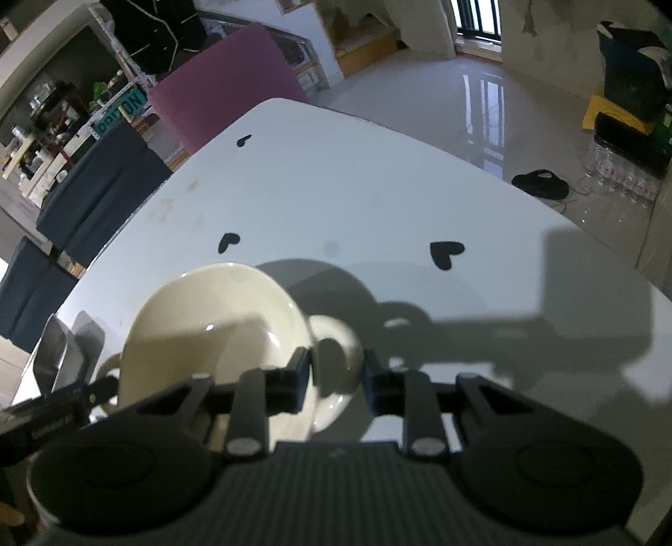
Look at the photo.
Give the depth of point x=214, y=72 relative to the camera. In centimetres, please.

Maybe 130.4 centimetres.

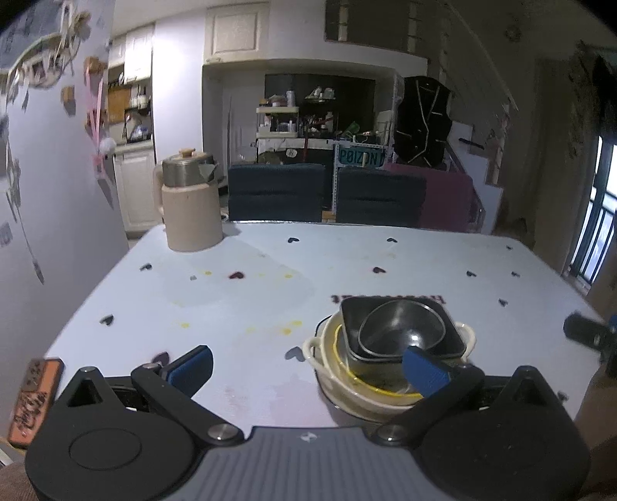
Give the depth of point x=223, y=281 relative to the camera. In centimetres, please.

Maybe 53.3 centimetres.

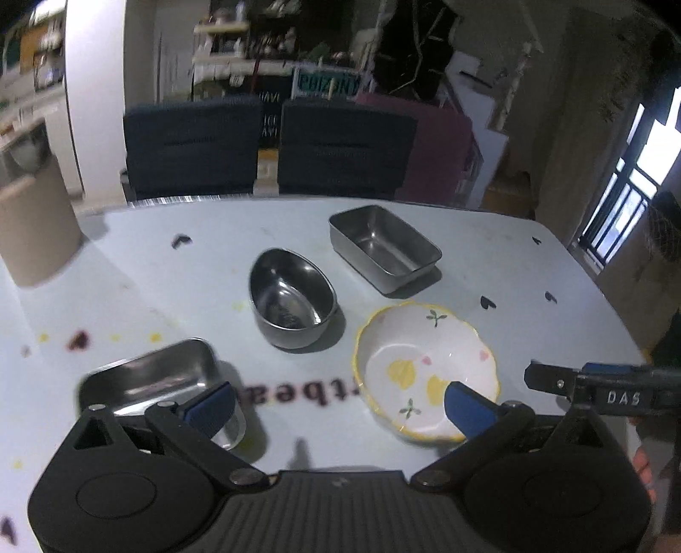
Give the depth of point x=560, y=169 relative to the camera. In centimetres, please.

Maybe 206.7 centimetres.

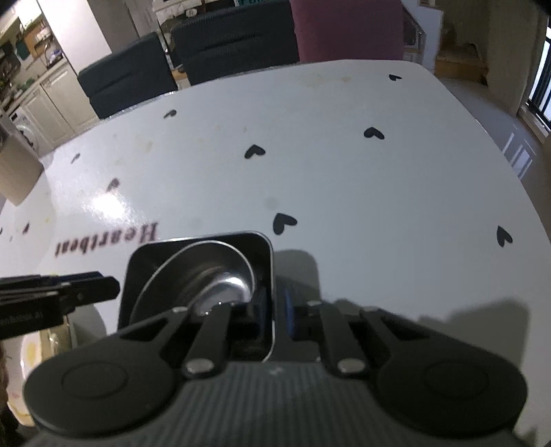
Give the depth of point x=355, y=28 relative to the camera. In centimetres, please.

Maybe 119.7 centimetres.

